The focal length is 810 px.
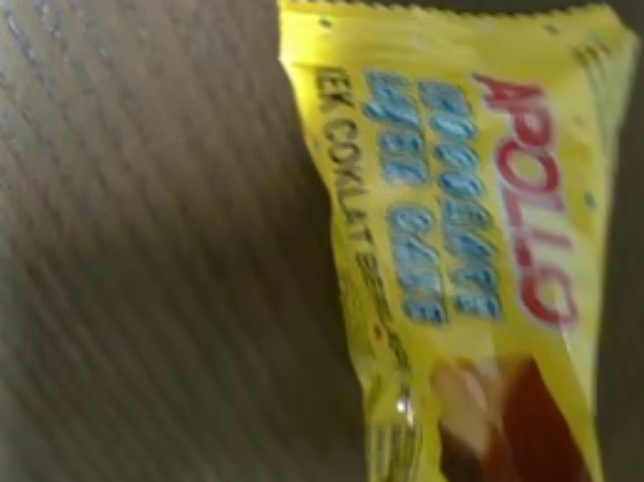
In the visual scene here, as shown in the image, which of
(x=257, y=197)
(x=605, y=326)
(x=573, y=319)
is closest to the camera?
(x=573, y=319)

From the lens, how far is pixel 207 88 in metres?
0.117

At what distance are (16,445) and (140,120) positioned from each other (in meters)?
0.054

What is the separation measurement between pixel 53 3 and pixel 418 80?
0.049 metres

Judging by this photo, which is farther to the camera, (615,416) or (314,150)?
(615,416)

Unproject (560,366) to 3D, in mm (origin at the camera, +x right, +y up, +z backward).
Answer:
(30, -16, -102)

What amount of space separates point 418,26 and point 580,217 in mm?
36

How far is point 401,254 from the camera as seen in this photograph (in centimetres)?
10.4

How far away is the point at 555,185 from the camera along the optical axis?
0.347 ft

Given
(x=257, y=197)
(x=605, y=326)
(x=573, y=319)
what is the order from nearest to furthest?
1. (x=573, y=319)
2. (x=257, y=197)
3. (x=605, y=326)

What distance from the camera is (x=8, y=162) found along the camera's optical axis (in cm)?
11.0

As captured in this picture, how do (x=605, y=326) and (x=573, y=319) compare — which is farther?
(x=605, y=326)

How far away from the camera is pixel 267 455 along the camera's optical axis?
0.139 meters

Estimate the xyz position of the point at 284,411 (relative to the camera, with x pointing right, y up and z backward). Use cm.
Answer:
(-0.6, -2.9, -13.7)

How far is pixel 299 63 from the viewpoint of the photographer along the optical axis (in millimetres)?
114

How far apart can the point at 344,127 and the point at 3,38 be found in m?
0.046

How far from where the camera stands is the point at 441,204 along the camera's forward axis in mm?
104

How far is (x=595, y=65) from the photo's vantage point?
0.374 feet

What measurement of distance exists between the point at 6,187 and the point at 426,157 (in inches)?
2.27

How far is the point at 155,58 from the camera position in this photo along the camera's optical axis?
113mm

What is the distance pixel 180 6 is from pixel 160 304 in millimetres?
44

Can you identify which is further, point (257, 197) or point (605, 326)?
point (605, 326)

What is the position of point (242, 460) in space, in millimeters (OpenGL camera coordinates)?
(-14, -38, -137)
